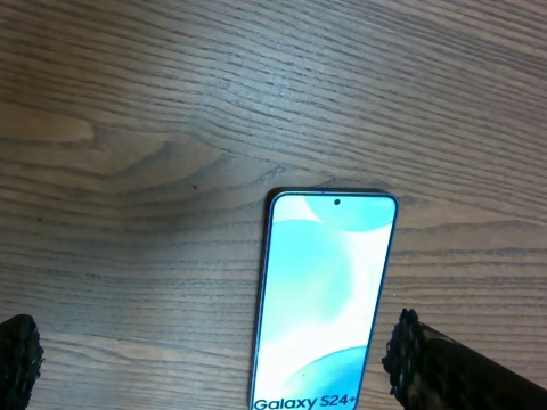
### What depth would a depth sensor at the camera report for the phone @ (329, 226)?
A) 207 mm B) 105 mm
A

### Please say if the phone @ (329, 226) is on the left or right of the tool.
A) left B) right
B

